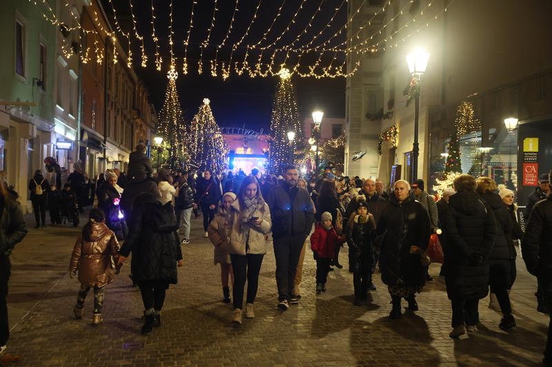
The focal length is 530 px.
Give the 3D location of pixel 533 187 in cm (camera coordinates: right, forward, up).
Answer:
(707, 1470, -12)

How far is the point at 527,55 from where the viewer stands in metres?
14.8

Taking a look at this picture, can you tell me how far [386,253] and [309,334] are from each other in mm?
1606

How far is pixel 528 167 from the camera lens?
14.8m

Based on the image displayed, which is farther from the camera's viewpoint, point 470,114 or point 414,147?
point 470,114

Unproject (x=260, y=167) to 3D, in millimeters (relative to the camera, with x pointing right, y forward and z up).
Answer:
(-1165, 40094, 1217)

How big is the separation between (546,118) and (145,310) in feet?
39.2

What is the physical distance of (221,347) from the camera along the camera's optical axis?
557 cm

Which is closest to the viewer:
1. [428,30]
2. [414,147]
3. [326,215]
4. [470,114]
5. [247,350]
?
[247,350]

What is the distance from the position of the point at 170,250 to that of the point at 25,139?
1538 cm

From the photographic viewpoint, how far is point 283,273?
7.37m

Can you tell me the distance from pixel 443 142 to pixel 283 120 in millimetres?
31862

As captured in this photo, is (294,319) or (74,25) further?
(74,25)

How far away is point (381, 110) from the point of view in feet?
102

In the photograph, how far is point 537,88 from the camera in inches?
561

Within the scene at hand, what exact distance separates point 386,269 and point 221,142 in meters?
67.9

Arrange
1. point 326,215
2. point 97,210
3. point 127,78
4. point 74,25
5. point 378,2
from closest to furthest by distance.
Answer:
point 97,210 → point 326,215 → point 74,25 → point 378,2 → point 127,78

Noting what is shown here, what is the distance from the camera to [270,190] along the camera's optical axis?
777 cm

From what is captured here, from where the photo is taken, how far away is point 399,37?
85.1 ft

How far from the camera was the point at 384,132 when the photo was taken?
2931cm

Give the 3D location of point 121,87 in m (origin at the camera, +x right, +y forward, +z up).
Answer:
(-12.29, 42.59, 7.62)

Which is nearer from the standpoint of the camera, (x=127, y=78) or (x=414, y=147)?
(x=414, y=147)

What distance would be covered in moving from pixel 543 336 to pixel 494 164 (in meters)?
11.0
